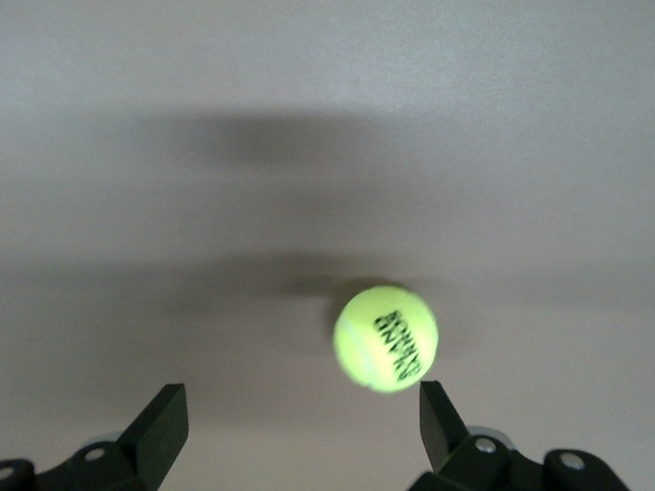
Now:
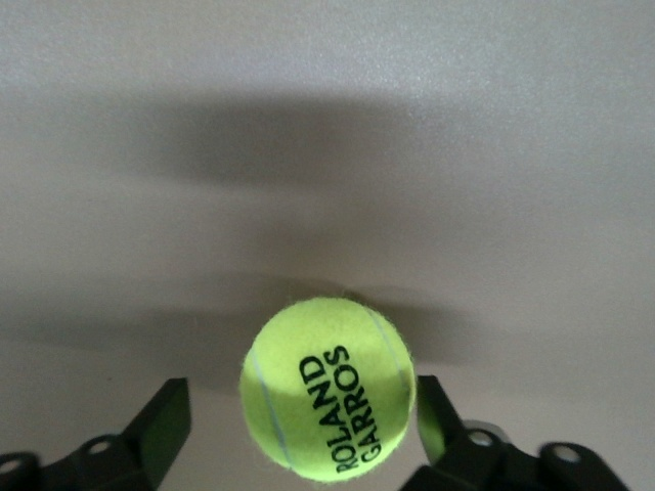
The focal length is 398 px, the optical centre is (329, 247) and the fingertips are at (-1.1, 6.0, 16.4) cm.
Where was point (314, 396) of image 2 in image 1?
[385, 337]
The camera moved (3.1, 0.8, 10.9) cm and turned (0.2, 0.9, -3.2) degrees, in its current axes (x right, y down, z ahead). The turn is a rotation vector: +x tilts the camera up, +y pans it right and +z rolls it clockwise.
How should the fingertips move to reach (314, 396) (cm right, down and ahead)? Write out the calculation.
In image 1: (385, 337)
Lens distortion: small
With the camera's turn undone = (385, 337) rotated by (-0.2, -0.9, 3.2) degrees = (374, 341)
Shift in x = 374 - 314 = 60 px
Pixels from centre = 374 - 329 = 45 px
Depth = (focal length * move right - pixels from centre * move ahead) / shift = (398 * 3.1 - 45 * 10.9) / 60 = (1233.8 - 490.5) / 60 = 743.3 / 60 = 12.4 cm
Right of the camera = (x - centre x) * depth / focal length = (314 - 329) * 12.4 / 398 = -0.5 cm
Down from the camera = (y - centre y) * depth / focal length = (396 - 247) * 12.4 / 398 = 4.6 cm
Offset = (right, down, depth) - fingertips = (-0.5, 4.6, 12.4) - (-1.1, 6.0, 16.4) = (0.6, -1.4, -4.0) cm
Would the fingertips close on that exact spot? maybe
